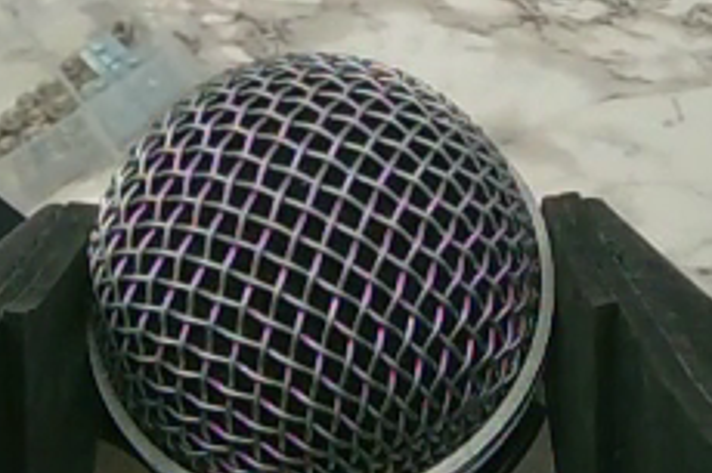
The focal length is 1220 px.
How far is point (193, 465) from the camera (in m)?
0.113
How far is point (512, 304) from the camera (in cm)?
11.7
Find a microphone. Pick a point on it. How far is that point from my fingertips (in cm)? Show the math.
Where the fingertips would meet: at (330, 229), depth ≈ 14.9 cm
Microphone: at (320, 255), depth ≈ 11.1 cm
Ahead = object depth − fingertip depth = 11.1 − 14.9 = -3.8 cm
Right of the fingertips ≈ 0.1 cm
Down from the fingertips ≈ -0.3 cm
Total distance = √(ahead² + right² + down²) = √((-3.8)² + 0.1² + (-0.3)²) = 3.8 cm
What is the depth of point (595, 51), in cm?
57.0
